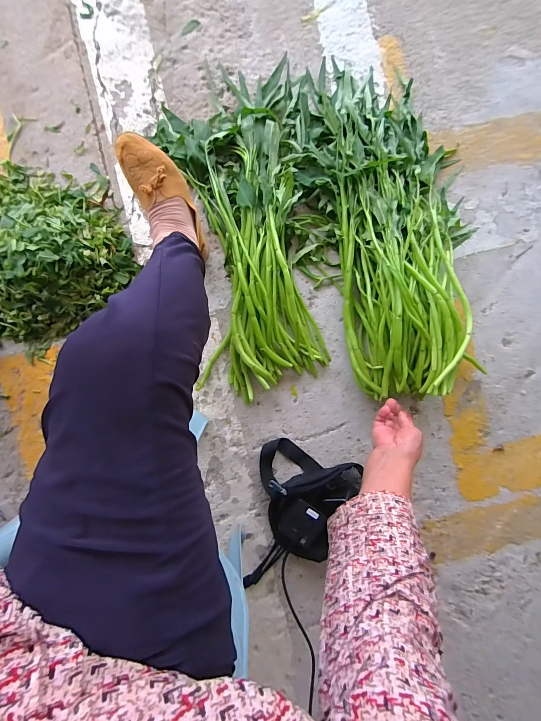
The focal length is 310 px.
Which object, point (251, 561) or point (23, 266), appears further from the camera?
point (251, 561)

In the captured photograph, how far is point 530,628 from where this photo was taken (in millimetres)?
700

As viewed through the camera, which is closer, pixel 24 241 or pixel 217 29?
pixel 24 241

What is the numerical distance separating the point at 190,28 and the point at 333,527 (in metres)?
0.937

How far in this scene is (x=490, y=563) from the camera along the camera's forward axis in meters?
0.696

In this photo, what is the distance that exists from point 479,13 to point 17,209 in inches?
40.74

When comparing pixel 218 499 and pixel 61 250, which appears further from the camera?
pixel 218 499

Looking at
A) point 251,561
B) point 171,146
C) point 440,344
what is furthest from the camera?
point 251,561

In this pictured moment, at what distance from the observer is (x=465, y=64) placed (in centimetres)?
66.1

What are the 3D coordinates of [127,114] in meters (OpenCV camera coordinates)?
(-0.285, -0.491, 0.615)

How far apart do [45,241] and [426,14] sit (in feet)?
2.960

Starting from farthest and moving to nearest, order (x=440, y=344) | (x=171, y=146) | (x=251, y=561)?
(x=251, y=561), (x=171, y=146), (x=440, y=344)

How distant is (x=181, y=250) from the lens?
43.3cm

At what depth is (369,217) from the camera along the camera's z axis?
0.582m

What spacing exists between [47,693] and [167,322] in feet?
0.842

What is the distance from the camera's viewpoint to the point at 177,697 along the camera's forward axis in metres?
0.173

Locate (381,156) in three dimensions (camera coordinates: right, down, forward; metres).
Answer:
(0.213, -0.393, 0.594)

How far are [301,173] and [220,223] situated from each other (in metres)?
0.193

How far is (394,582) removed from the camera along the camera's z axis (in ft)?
0.928

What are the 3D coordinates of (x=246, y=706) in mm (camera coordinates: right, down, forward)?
(-14, 200, 178)

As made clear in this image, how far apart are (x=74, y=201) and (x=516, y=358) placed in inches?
38.84

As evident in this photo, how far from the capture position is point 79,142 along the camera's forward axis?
0.613 metres

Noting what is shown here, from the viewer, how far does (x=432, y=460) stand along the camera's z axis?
685 mm
